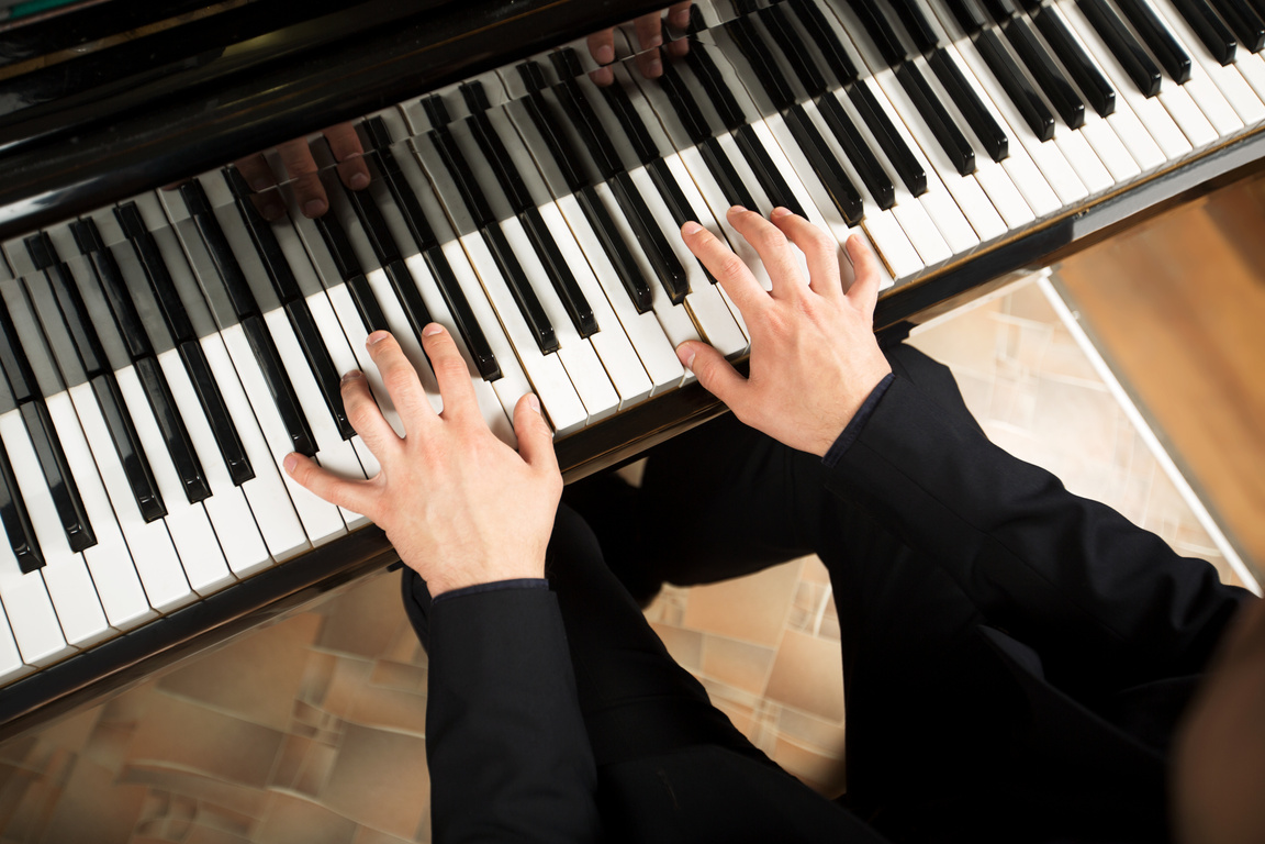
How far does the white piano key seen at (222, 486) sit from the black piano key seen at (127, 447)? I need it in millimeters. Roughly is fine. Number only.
51
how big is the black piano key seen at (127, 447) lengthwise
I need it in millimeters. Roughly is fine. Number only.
84
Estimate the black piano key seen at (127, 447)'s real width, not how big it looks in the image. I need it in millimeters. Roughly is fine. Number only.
13
